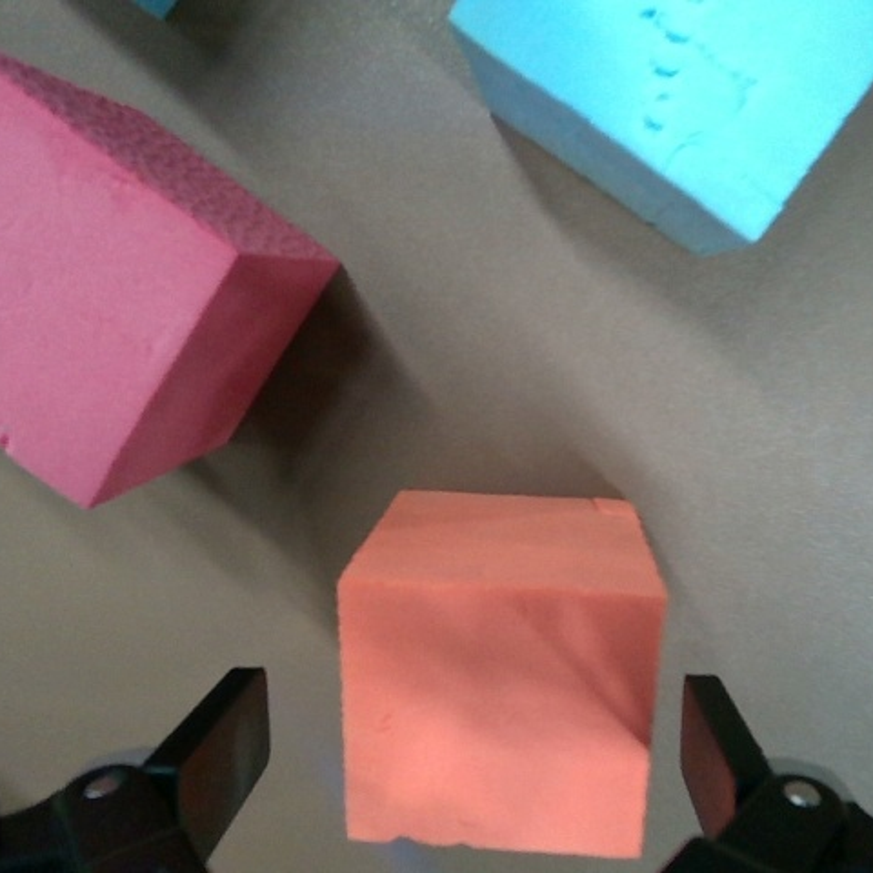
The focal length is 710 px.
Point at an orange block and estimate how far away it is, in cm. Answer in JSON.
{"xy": [504, 617], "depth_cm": 13.2}
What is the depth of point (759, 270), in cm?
17.2
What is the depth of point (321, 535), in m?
0.195
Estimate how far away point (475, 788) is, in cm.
14.1
